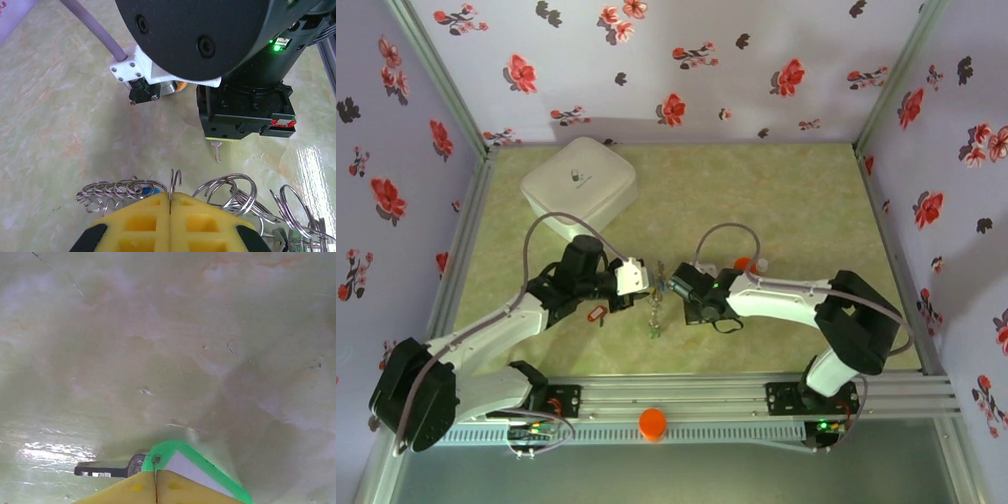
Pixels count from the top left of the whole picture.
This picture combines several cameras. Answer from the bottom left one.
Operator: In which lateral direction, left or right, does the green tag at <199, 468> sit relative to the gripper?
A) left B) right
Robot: B
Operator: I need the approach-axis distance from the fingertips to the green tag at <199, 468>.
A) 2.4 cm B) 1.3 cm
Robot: B
